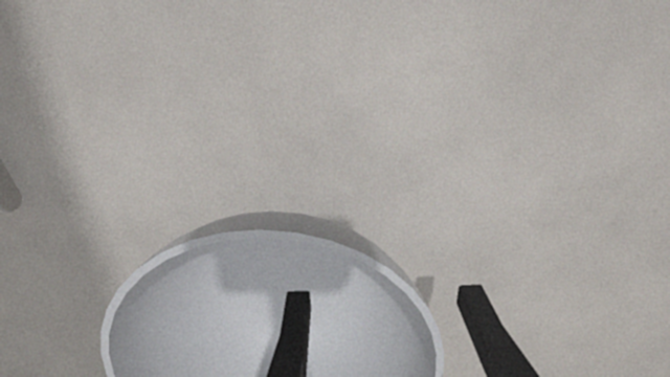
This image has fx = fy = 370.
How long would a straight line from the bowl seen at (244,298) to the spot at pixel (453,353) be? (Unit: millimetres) Around 126 millimetres
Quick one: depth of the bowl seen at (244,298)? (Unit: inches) Around 7.7 inches
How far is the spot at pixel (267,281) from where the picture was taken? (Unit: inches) Around 7.5 inches
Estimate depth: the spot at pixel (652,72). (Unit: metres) Around 0.150 metres
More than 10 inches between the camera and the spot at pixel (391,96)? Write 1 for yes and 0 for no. 0
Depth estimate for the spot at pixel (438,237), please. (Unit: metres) Around 0.183 metres
